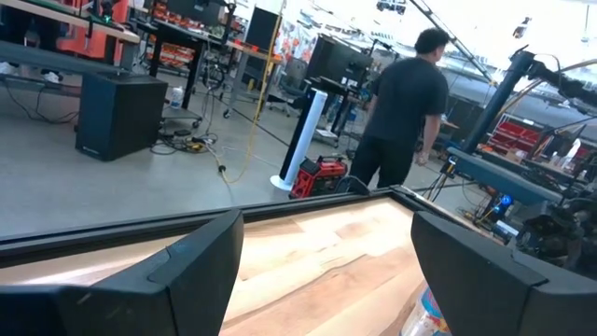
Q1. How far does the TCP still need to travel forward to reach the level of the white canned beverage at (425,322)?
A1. The forward offset of the white canned beverage at (425,322) from the gripper's fingertips along the approach axis is 130 millimeters.

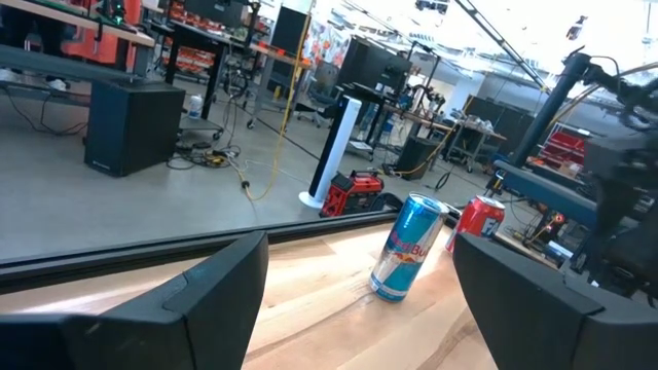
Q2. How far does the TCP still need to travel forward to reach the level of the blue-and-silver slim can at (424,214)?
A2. The forward offset of the blue-and-silver slim can at (424,214) from the gripper's fingertips along the approach axis is 250 millimeters.

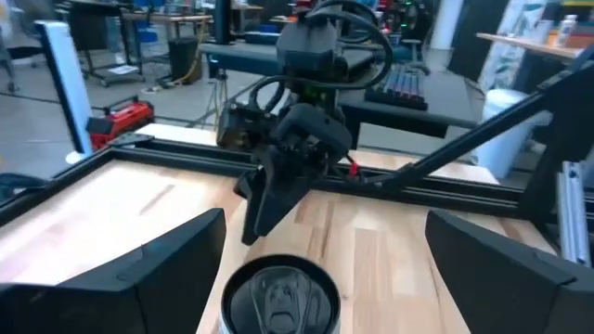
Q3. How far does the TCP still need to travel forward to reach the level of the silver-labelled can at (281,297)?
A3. The forward offset of the silver-labelled can at (281,297) from the gripper's fingertips along the approach axis is 15 millimeters.

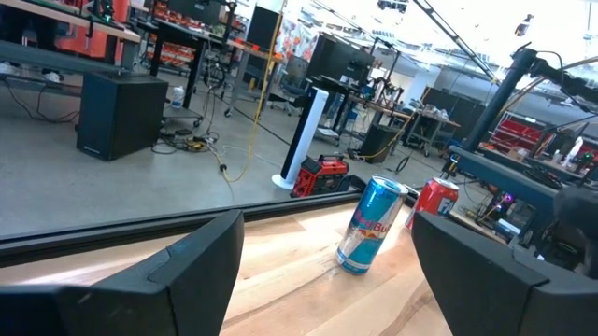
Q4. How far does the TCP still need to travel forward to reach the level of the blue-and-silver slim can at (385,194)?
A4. The forward offset of the blue-and-silver slim can at (385,194) from the gripper's fingertips along the approach axis is 250 millimeters.

